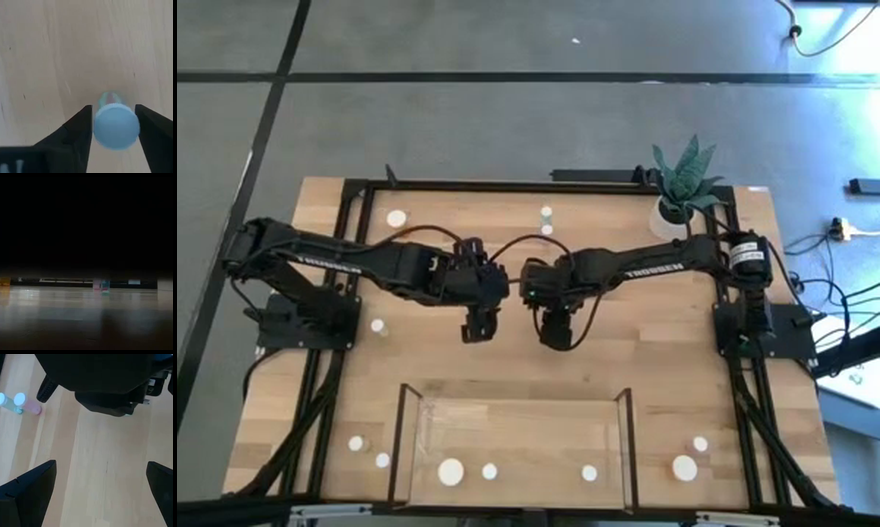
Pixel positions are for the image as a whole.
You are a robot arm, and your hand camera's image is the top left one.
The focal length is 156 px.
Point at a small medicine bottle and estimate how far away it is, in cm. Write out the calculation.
Location: (115, 126)
Endpoints: (98, 108), (132, 143)
Size in the image = √((132 − 98)² + (143 − 108)²) = 49 px
Physical size ≈ 2.6 cm
Depth = focal length × physical size ÷ size in the image = 156 × 2.6 ÷ 49 = 8.3 cm
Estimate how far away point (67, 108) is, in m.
0.149
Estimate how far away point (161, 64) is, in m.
0.144
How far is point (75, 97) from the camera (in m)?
0.148
